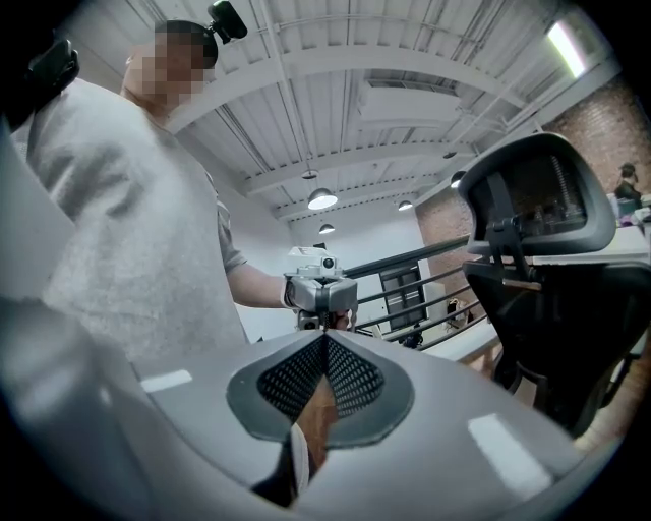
From where this photo was taken, how far away is the spot at column 346, row 197? Give it in m.
=> about 4.45 meters
how much behind the spot at column 260, row 165 is the spot at column 445, row 218
Give it in m.
=> about 2.17 meters
Please compute the straight-line distance between the spot at column 346, row 197 and the spot at column 295, row 157. Give it in m.
=> about 2.31 meters
For this image, determine the depth of the spot at column 464, row 207. Give it in m.
=> about 3.56 meters
Looking at this photo, would you say the spot at column 295, row 157 is nearer to the camera than the spot at column 329, row 178? Write 1 for yes and 0 for no.
=> 1
